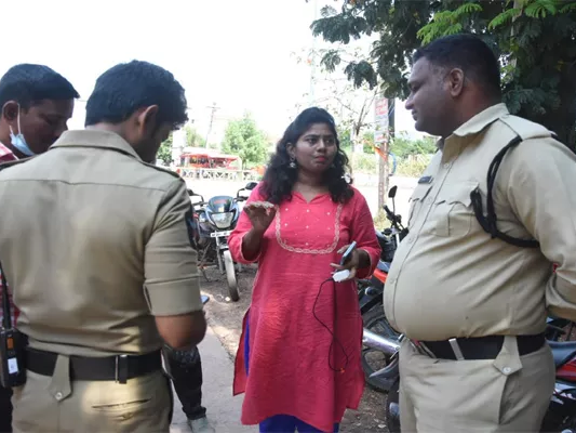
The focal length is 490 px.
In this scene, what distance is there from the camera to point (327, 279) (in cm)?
220

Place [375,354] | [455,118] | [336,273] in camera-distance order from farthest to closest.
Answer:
[375,354] > [336,273] > [455,118]

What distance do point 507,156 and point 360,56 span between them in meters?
8.54

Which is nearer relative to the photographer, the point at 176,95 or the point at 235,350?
the point at 176,95

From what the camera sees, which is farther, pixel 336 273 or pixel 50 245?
pixel 336 273

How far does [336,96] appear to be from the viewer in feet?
38.1

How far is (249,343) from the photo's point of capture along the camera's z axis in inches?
93.3

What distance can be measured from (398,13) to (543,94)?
168 centimetres

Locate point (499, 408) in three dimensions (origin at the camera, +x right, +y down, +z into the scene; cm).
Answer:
(58, 53, 133)

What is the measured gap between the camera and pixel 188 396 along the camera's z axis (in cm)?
303

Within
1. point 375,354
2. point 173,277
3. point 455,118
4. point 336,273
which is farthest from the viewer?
point 375,354

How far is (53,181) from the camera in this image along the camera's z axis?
129 centimetres

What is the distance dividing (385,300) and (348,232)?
709mm

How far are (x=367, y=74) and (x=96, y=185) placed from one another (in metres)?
4.78

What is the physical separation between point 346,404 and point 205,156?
40.4m

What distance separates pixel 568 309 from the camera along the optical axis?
4.26ft

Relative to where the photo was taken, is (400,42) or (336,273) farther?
(400,42)

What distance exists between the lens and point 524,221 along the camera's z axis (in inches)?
51.5

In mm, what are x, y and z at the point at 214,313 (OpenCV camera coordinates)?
(-825, 1090, 5601)

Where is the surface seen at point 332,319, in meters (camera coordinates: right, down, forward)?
(0.20, 0.47, 2.22)

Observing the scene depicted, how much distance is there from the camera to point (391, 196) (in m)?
3.67

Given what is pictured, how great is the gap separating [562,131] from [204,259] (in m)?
4.62

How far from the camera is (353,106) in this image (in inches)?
448
